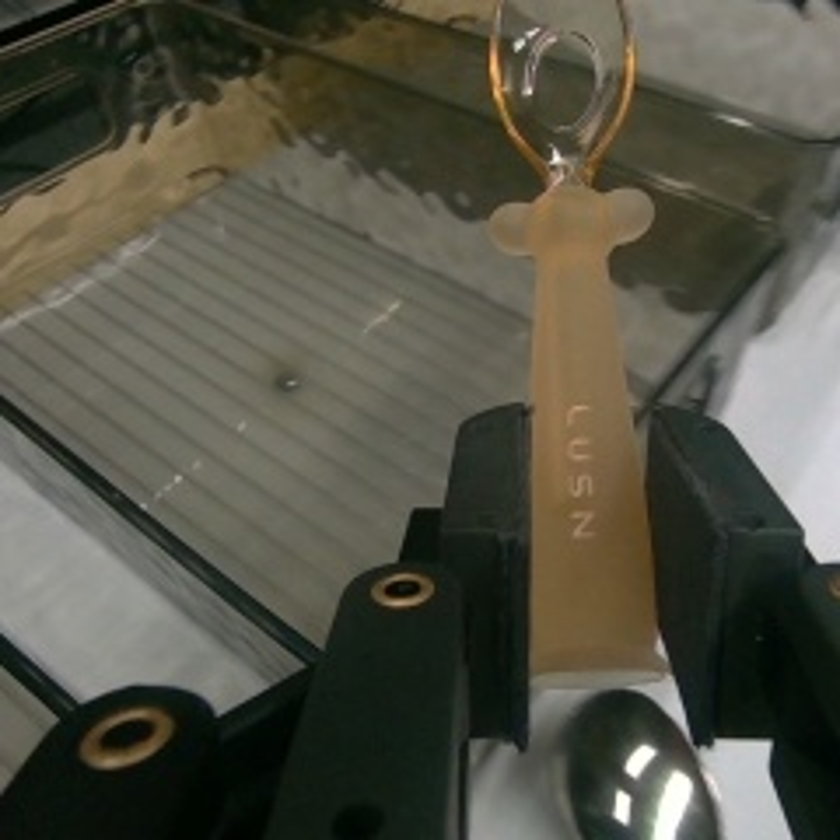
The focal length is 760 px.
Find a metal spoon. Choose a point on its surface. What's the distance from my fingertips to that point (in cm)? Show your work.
Where the fingertips would meet: at (587, 463), depth ≈ 11.2 cm
Metal spoon: at (635, 785), depth ≈ 16.7 cm
Forward = object depth − fingertip depth = 16.7 − 11.2 = 5.5 cm
Right of the fingertips ≈ 1.6 cm
Down from the fingertips ≈ 7.4 cm
Total distance = √(forward² + right² + down²) = √(5.5² + 1.6² + 7.4²) = 9.4 cm
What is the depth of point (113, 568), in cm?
21.6
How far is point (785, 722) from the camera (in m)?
0.074
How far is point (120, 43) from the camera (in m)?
0.284
